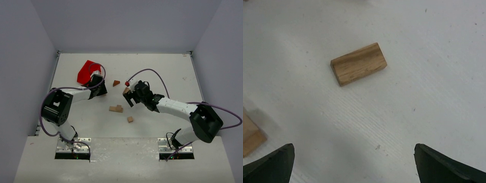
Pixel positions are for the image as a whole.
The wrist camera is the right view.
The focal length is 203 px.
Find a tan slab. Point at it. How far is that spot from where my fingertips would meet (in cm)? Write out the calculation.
Where the fingertips would meet: at (355, 144), depth ≈ 14.9 cm
Tan slab: at (359, 63), depth ≈ 23.0 cm
Forward = object depth - fingertip depth = 23.0 - 14.9 = 8.1 cm
Right of the fingertips ≈ 0.3 cm
Down from the fingertips ≈ -8.1 cm
Distance = √(forward² + right² + down²) = √(8.1² + 0.3² + (-8.1)²) = 11.5 cm
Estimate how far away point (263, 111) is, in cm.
22.5
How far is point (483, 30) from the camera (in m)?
0.271
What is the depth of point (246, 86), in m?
0.223
